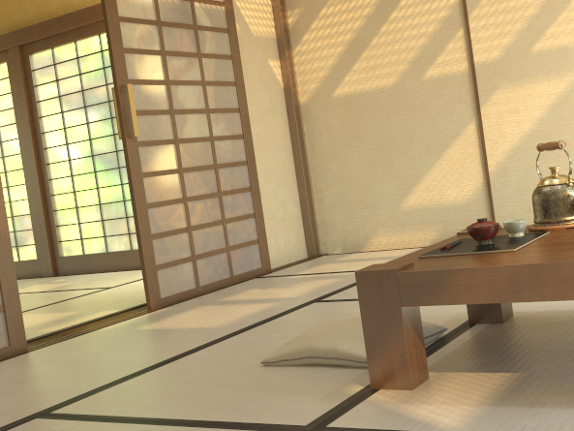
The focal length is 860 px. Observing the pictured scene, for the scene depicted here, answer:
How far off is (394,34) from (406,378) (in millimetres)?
4132

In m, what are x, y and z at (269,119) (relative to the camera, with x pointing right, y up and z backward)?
(-0.13, 0.71, -6.36)

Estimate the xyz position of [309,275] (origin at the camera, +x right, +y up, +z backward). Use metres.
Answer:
(0.14, -0.38, -5.43)

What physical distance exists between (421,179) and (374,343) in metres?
3.82

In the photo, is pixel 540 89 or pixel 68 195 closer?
pixel 540 89

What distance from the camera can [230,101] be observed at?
576 centimetres

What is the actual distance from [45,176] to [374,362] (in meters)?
6.16

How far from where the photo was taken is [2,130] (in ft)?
27.3

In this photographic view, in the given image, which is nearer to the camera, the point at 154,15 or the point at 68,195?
the point at 154,15

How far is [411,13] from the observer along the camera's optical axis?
6.11 meters

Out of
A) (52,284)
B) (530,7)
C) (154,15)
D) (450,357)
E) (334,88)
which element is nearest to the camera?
(450,357)

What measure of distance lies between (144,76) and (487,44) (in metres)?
2.35

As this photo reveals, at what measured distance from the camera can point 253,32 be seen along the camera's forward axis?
6276 millimetres

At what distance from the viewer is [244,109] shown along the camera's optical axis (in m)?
5.87

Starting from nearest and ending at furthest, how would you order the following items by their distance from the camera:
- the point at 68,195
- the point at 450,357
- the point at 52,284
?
1. the point at 450,357
2. the point at 52,284
3. the point at 68,195

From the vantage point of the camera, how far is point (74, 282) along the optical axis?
720cm

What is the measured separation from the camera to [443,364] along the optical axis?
272 centimetres

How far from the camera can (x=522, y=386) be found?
7.76 feet

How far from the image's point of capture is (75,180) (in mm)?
7908

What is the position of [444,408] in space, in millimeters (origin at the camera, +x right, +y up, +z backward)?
(407, -499, -2260)

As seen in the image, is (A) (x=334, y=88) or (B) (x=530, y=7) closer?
(B) (x=530, y=7)

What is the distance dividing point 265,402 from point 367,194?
13.2 ft

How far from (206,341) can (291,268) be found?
7.66ft
